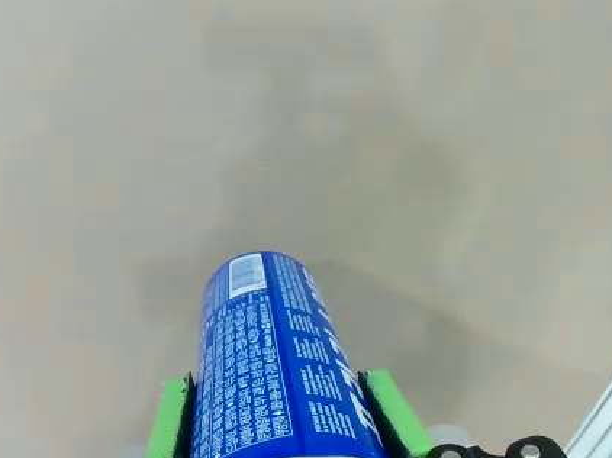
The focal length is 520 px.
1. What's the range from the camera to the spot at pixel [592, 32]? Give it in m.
0.247m
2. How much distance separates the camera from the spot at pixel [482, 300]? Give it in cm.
26.5cm
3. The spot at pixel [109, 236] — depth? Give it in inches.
9.7in
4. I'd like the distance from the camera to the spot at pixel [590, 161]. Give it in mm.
258mm
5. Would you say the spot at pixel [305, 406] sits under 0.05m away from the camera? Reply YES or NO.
NO
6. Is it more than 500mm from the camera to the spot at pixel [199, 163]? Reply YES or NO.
NO
